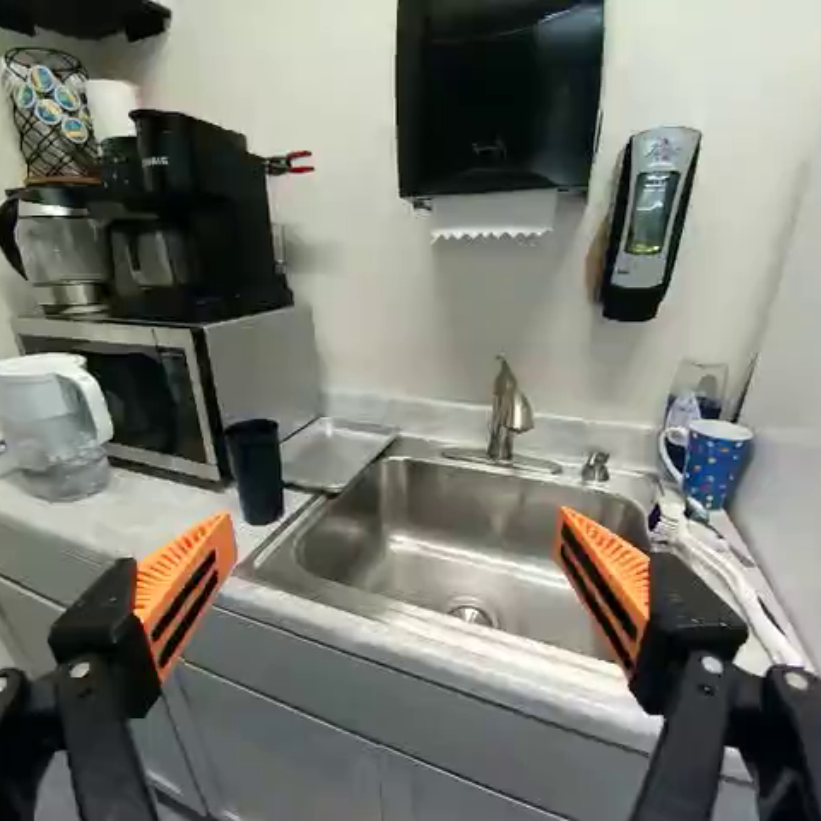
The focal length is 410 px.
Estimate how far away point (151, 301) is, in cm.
79.3
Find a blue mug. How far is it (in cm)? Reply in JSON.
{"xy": [715, 445], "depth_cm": 69.1}
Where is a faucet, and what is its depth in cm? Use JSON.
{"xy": [510, 411], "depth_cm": 84.7}
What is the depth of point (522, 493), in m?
0.872
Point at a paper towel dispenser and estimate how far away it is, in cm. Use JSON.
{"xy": [496, 76], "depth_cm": 58.2}
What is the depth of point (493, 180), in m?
0.636
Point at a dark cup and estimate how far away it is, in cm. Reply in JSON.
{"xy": [252, 440], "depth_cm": 67.4}
